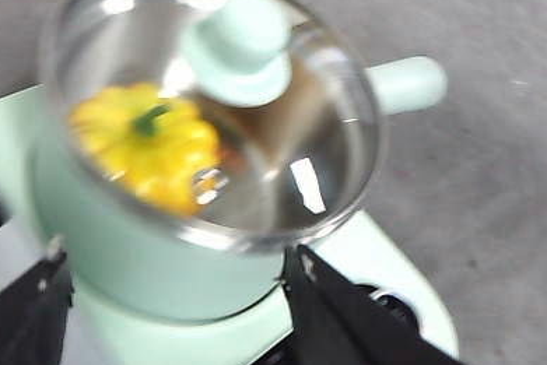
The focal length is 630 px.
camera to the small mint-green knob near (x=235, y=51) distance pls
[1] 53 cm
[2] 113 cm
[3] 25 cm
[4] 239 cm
[3]
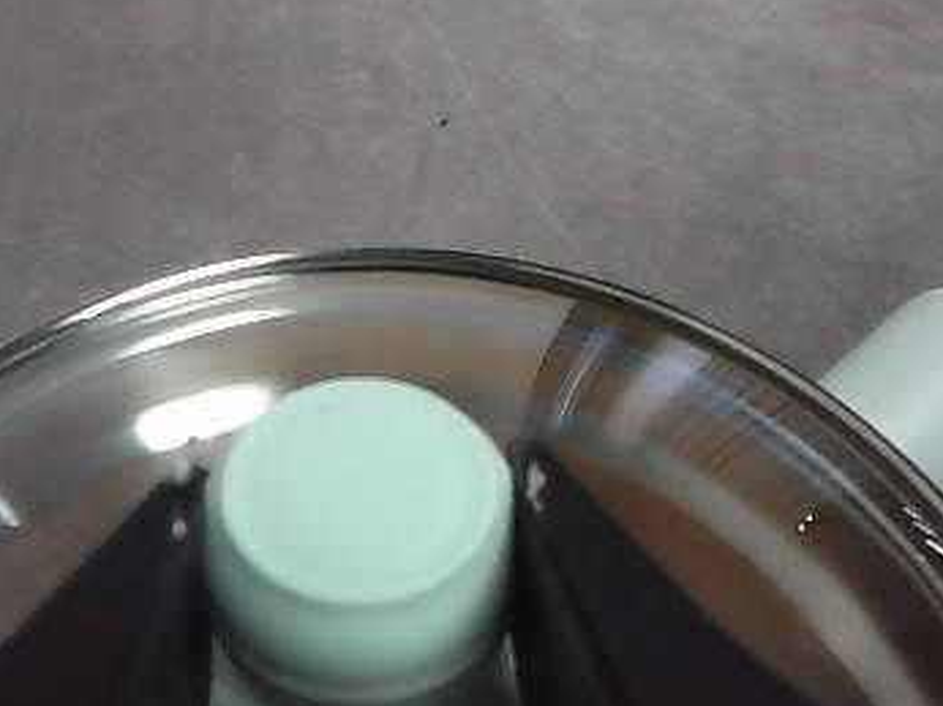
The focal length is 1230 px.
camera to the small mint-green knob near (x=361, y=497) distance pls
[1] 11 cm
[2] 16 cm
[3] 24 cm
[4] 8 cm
[1]
